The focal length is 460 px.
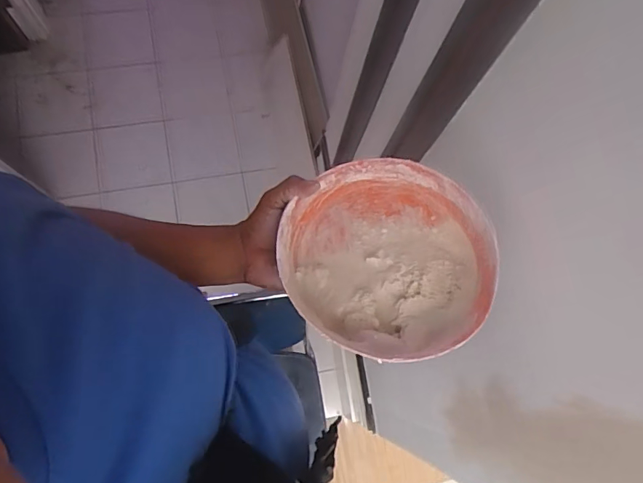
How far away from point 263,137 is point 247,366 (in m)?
1.64

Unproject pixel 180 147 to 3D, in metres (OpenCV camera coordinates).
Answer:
(-0.582, -0.390, 1.893)

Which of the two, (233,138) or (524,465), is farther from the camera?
(233,138)

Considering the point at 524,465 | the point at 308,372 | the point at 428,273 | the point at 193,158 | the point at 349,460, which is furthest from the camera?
the point at 193,158

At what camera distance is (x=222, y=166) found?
6.250ft

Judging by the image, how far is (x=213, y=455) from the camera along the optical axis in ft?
0.95

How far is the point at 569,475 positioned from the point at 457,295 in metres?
0.22

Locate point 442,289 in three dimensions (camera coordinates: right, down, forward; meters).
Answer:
(0.124, 0.049, 0.467)

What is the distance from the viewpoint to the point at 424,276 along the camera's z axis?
46.5cm

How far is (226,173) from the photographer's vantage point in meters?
1.90

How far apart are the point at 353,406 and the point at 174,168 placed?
116.2cm

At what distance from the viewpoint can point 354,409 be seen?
1642 mm

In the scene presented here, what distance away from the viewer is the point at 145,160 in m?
1.86

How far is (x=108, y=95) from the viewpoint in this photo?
1.80m

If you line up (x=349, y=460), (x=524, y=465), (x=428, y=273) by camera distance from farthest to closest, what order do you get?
1. (x=349, y=460)
2. (x=524, y=465)
3. (x=428, y=273)

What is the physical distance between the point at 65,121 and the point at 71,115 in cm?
4.0

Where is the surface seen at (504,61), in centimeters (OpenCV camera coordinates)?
(20.0, -19.6, 50.0)

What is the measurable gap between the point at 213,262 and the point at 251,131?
5.048 ft

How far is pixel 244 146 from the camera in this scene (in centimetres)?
193.1

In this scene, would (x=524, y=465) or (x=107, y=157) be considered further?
(x=107, y=157)

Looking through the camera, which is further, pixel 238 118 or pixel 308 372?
pixel 238 118

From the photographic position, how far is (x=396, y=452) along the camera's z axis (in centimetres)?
173.2

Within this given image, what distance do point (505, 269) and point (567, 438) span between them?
8.99 inches
